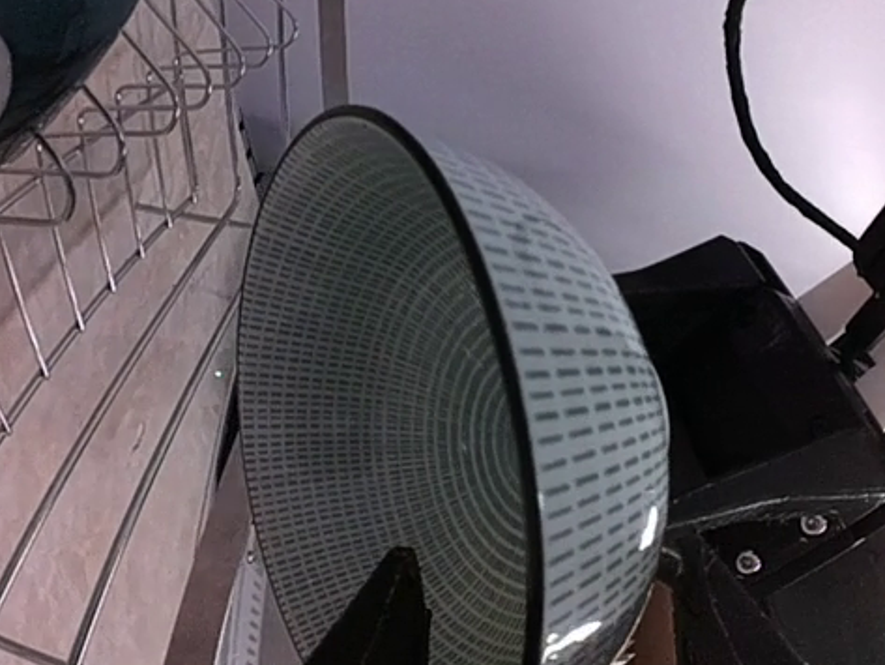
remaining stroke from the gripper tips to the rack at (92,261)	167 mm
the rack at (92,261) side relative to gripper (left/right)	Left
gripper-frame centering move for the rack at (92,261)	207 mm left, 33 mm down
